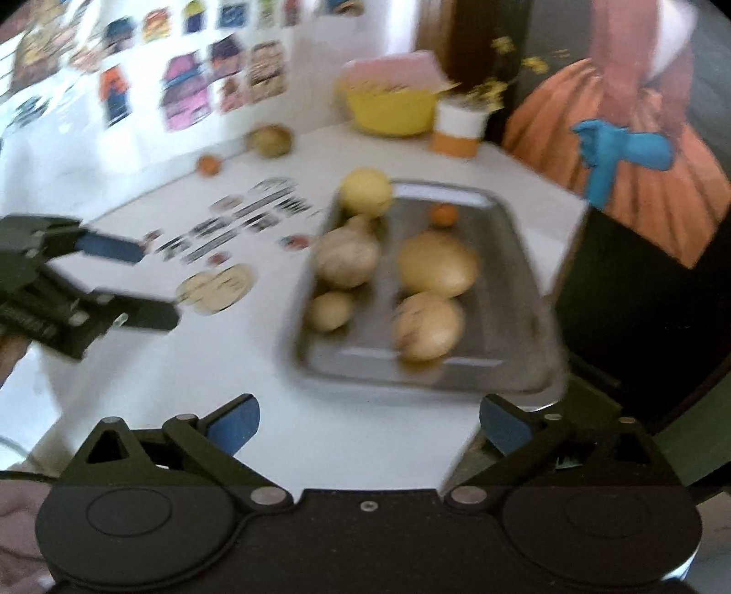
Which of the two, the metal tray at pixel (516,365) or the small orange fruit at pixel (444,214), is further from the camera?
the small orange fruit
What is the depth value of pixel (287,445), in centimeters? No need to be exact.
approx. 19 cm
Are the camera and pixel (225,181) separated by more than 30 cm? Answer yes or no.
yes
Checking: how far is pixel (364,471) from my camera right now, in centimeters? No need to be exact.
approx. 19 cm
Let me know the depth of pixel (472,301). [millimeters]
approx. 279 mm
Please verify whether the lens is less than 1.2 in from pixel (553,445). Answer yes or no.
no
